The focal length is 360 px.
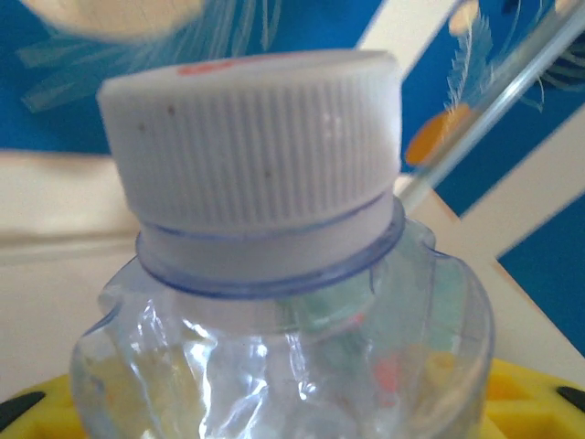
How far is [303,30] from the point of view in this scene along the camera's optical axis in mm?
421

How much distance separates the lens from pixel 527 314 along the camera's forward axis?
0.702 m

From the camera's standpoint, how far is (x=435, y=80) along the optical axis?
0.608m

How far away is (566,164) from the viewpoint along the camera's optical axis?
646mm

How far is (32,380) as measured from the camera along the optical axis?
35.6 cm

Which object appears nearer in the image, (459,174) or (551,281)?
(551,281)

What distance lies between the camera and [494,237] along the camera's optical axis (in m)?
0.744

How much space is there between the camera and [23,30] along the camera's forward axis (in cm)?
29.8

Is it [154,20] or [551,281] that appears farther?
[551,281]

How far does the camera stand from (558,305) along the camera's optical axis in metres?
0.663

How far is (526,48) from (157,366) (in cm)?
80.7

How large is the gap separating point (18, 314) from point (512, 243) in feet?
2.673

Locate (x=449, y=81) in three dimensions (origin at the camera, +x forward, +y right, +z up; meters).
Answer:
(0.631, 0.276, 0.243)

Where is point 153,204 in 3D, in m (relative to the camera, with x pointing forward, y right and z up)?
(0.141, -0.055, 0.006)

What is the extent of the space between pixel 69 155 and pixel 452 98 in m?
0.639

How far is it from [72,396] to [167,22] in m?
0.367
